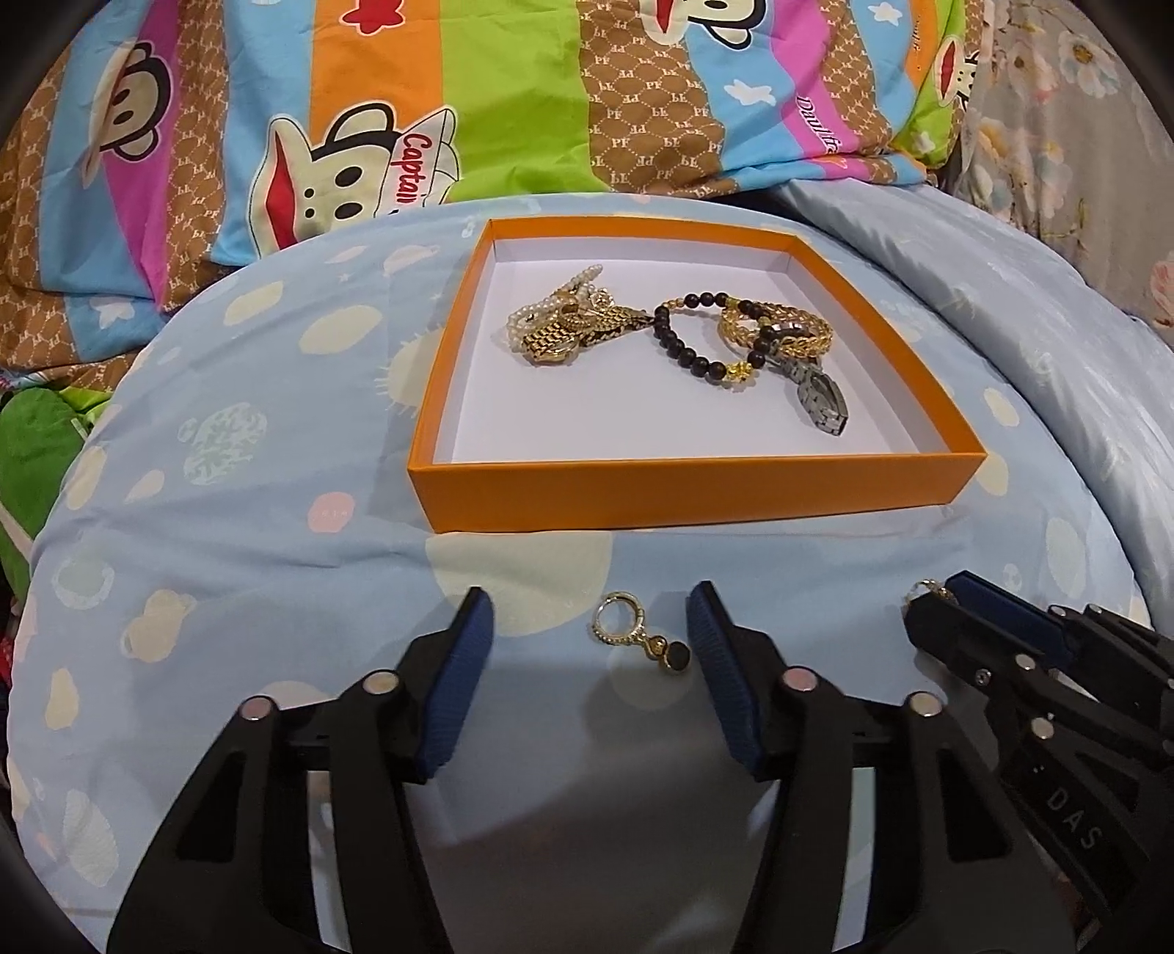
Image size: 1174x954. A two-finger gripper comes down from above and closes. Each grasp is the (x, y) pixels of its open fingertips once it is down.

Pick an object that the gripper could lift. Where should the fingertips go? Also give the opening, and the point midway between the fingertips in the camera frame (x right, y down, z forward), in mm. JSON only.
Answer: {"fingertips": [[527, 290], [617, 367]], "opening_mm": 82, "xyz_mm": [-10, -73, 206]}

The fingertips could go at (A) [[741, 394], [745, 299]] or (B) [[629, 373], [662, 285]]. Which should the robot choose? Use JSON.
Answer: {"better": "A", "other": "slips"}

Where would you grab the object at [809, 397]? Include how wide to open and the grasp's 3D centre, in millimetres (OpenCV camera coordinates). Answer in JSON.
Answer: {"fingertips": [[711, 346], [846, 352]], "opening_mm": 81, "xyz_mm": [98, -63, 201]}

